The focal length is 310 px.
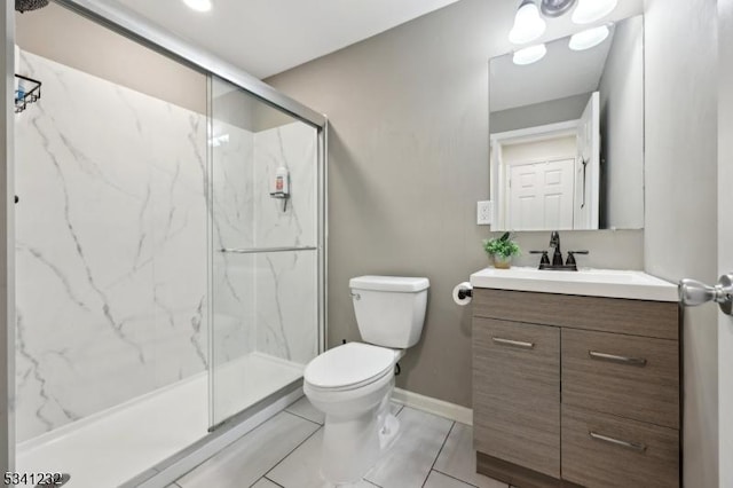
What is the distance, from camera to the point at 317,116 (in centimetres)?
209

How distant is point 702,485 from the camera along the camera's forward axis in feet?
2.64

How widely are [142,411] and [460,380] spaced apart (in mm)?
1844

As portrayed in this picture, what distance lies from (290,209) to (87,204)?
1.10m

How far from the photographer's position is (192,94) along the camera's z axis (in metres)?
2.19

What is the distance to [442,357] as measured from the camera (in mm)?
1765

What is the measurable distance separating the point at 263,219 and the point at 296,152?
0.51 metres

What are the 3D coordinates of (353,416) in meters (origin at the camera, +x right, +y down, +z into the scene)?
(-0.06, 0.74, 1.32)

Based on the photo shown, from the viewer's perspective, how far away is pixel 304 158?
2.14 m

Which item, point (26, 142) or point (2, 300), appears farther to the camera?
point (26, 142)

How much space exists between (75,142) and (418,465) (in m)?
2.36

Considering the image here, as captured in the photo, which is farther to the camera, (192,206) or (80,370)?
(192,206)

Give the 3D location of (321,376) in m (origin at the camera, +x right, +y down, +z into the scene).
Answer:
(-0.19, 0.56, 1.30)

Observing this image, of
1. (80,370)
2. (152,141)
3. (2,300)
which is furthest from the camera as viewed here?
(152,141)

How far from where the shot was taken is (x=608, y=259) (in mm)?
1400

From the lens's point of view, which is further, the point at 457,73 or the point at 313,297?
the point at 313,297

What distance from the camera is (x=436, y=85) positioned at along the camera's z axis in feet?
5.76

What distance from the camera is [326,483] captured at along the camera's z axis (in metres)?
1.26

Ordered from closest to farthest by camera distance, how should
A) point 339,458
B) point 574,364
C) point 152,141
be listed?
point 574,364, point 339,458, point 152,141

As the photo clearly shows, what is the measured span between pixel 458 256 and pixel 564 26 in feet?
4.00

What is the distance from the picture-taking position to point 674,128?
1.02 metres

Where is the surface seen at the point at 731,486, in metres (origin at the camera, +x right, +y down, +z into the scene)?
(0.52, 0.35, 0.44)

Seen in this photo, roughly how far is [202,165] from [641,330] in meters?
2.57
